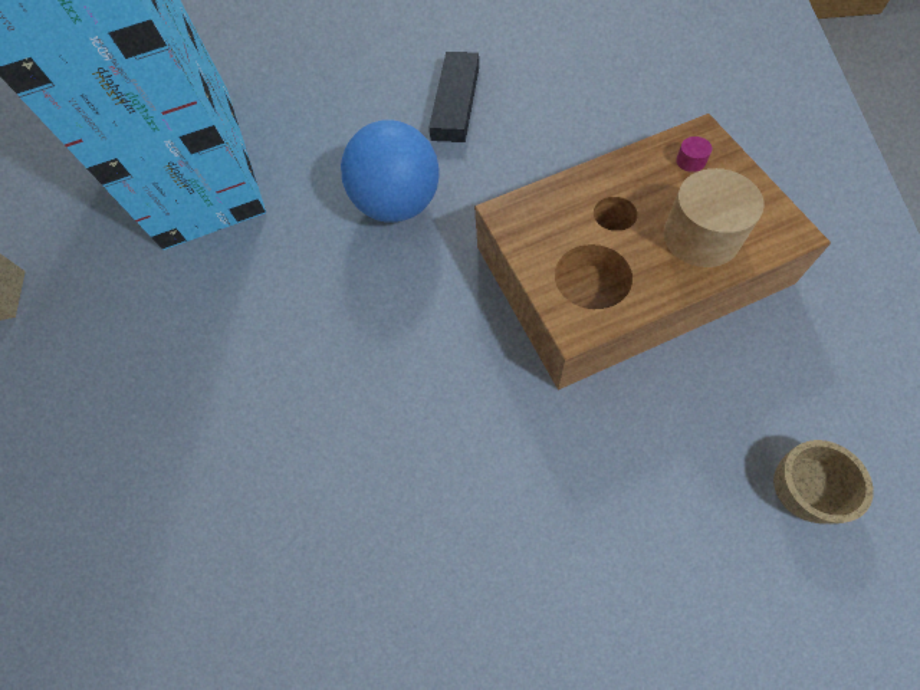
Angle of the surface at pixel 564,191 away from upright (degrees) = 90
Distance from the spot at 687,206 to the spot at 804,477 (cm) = 13.7
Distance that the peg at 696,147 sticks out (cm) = 1.0
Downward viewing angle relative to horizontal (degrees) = 64
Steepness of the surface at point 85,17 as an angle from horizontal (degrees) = 90
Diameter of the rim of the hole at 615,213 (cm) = 2.2
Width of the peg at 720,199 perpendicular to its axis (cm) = 3.7
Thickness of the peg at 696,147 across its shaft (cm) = 1.6
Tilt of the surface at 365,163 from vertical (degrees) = 54
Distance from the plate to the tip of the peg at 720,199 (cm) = 2.7
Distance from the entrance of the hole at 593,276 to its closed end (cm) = 1.9
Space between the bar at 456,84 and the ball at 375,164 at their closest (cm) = 3.1
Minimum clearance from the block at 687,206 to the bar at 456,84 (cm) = 8.1
